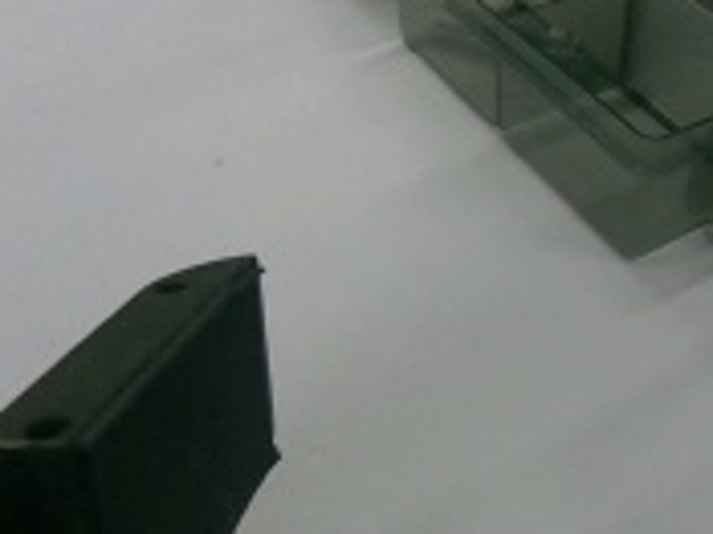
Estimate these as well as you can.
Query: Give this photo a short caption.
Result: A black gripper part reaches over a white surface with a see-through plastic bin in the corner.
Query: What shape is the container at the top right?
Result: Rectangular
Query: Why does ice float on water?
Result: Ice floats because it is less dense than liquid water.
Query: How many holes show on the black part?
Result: Two holes can be seen on the black part.
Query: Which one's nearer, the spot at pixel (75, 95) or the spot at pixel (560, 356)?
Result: The spot at pixel (560, 356).
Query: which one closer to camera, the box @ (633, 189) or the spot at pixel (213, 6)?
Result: The box @ (633, 189).
